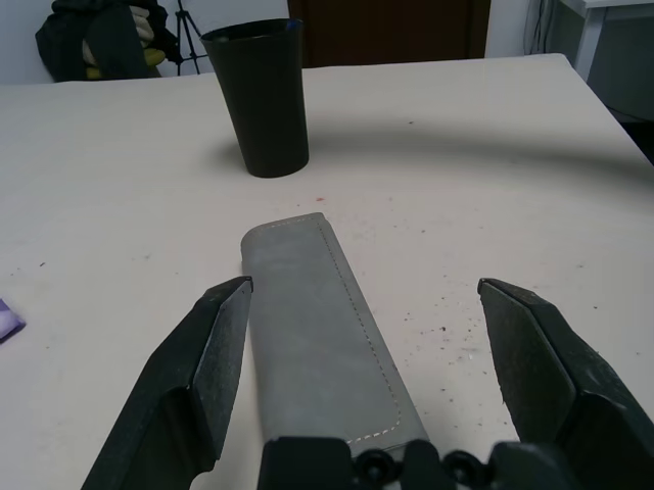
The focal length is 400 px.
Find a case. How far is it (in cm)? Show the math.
Location: (316, 336)
Edges: (255, 376), (374, 321)
Apparent size = √((374 - 255)² + (376 - 321)²) = 131 px
True size ≈ 5.7 cm
Depth = focal length · true size / apparent size = 400 · 5.7 / 131 = 17.4 cm
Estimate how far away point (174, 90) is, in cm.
64.7
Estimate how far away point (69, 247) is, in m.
0.303
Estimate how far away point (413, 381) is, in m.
0.181
